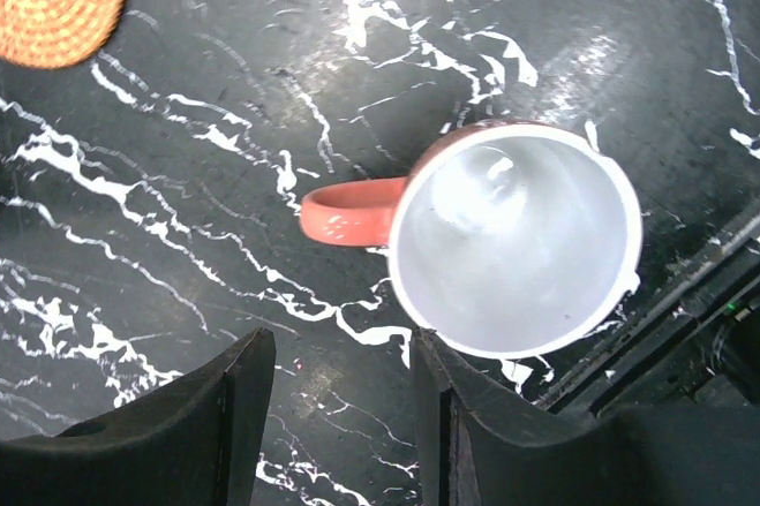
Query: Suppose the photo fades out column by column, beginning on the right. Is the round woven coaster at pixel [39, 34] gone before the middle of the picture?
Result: no
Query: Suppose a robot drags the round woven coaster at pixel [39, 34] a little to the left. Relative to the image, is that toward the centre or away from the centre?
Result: away from the centre
